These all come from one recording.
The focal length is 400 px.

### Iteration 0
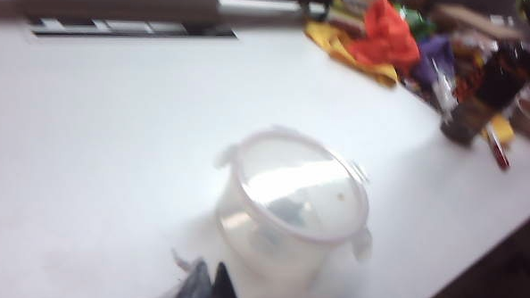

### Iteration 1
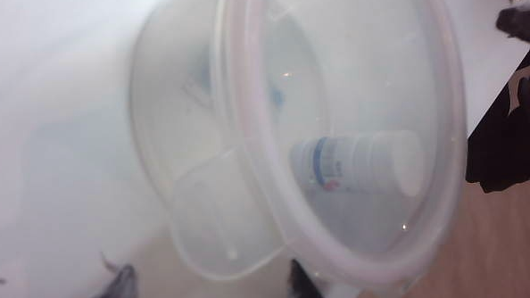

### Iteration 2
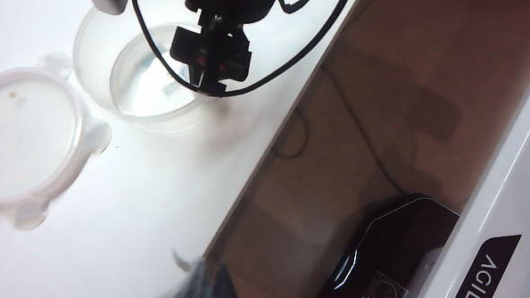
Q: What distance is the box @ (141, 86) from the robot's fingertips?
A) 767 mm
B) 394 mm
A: B
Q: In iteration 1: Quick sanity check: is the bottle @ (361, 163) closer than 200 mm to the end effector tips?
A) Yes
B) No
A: A
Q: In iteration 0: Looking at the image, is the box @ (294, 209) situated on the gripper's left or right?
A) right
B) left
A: A
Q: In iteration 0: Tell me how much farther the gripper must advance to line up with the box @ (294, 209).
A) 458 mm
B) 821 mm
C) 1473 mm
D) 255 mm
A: D
